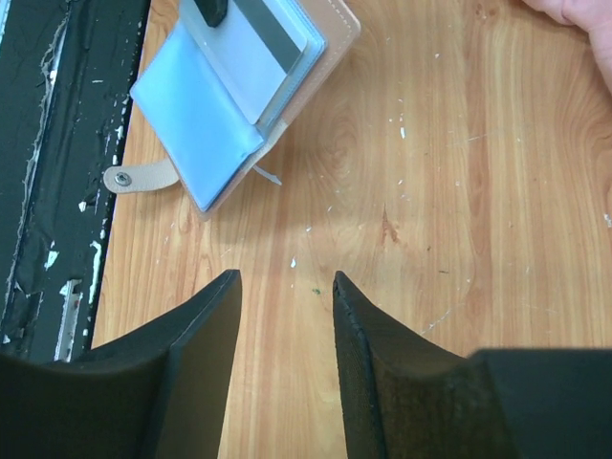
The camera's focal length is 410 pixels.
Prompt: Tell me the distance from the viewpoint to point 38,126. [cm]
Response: roughly 31.8 centimeters

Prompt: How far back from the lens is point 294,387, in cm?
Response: roughly 27.2 centimeters

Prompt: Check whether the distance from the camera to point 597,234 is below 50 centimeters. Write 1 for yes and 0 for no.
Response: 1

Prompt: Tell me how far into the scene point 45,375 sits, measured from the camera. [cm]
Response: roughly 4.1 centimeters

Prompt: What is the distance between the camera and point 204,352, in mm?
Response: roughly 95 millimeters

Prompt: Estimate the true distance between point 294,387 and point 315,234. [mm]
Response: roughly 104 millimeters

